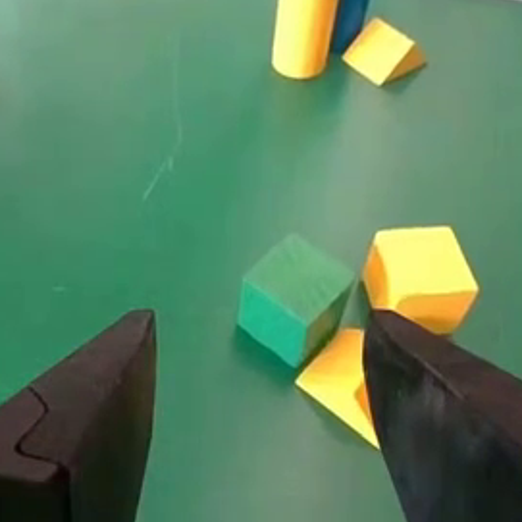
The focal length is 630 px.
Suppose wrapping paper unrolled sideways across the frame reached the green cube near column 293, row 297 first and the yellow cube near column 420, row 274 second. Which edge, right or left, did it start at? left
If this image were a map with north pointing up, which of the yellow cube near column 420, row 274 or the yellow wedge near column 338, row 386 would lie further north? the yellow cube
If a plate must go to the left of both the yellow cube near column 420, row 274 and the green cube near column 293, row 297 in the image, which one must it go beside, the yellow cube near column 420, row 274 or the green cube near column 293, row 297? the green cube
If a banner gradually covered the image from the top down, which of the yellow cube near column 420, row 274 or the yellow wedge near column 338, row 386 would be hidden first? the yellow cube
